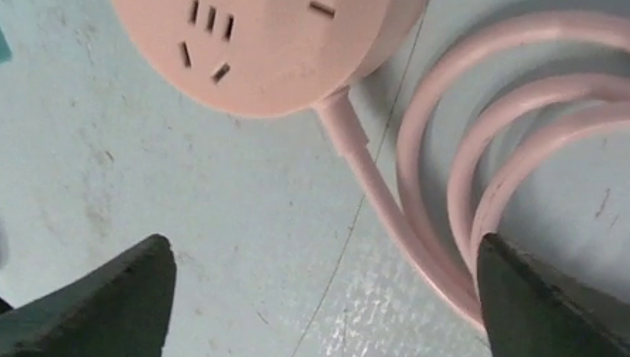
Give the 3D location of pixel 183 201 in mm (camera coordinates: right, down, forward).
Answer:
(-54, 10, 254)

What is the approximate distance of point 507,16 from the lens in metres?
0.164

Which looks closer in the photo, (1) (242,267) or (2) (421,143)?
(2) (421,143)

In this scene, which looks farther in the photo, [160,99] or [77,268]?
[77,268]

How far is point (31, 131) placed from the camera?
0.287m

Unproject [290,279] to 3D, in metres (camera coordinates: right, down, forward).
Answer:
(-0.009, 0.040, 0.241)

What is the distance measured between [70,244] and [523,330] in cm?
25.4

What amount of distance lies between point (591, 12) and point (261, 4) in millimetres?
86

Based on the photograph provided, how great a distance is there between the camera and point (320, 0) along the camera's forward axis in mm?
158

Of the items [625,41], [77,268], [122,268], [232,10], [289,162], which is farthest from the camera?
[77,268]

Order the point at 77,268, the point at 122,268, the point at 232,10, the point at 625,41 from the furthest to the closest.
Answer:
the point at 77,268
the point at 232,10
the point at 625,41
the point at 122,268

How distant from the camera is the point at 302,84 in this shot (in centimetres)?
17.3

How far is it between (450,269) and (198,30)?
0.110 metres

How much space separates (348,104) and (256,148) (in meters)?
0.053

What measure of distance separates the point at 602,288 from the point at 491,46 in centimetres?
7.9

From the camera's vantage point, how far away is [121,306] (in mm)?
113

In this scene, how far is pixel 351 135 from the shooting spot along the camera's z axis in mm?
185

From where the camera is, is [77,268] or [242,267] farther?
[77,268]

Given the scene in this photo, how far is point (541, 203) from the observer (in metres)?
0.179

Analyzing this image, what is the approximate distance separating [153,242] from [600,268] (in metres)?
0.127

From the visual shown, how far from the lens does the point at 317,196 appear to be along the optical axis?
0.219 m

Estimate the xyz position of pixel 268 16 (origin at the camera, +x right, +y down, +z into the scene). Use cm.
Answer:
(-1.3, -4.4, 16.7)

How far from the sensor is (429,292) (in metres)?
0.211
